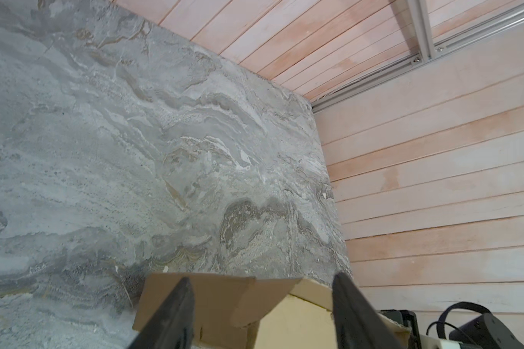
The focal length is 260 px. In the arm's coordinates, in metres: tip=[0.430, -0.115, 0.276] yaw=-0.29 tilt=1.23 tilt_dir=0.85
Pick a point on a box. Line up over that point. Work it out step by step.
Box: pixel (292, 322)
Going straight down, the gripper lands at: (41, 308)
Gap right in the picture ≈ 0.137 m
Gap up in the picture ≈ -0.010 m
Picture right, in the arm's axes = (cos(yaw), sin(yaw)) = (cos(-0.29), sin(-0.29)) = (0.958, -0.286)
Picture up, in the arm's axes = (-sin(yaw), cos(yaw)) = (0.286, 0.958)
Move = gap right × picture right + gap up × picture up = 0.137 × (0.958, -0.286) + (-0.010) × (0.286, 0.958) = (0.128, -0.049) m
Target = tip + move = (0.430, -0.115) + (0.128, -0.049) = (0.558, -0.164) m
Length of the move = √(0.128² + (-0.049)²) = 0.137 m
Already lined up (within 0.02 m)? 0.137 ≥ 0.02, so no
